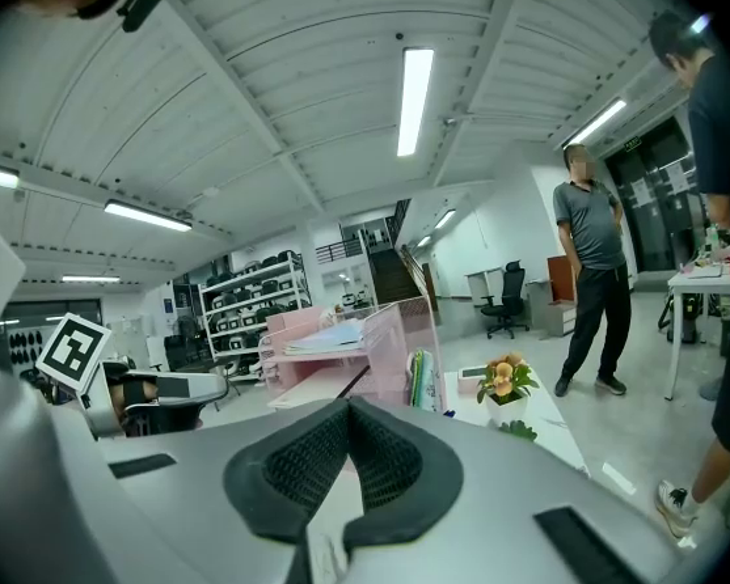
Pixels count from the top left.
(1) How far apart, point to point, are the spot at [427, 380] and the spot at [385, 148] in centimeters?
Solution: about 281 cm
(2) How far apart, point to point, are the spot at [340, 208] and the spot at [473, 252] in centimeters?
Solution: about 316 cm
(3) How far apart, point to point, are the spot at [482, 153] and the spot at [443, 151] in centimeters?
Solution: about 85 cm
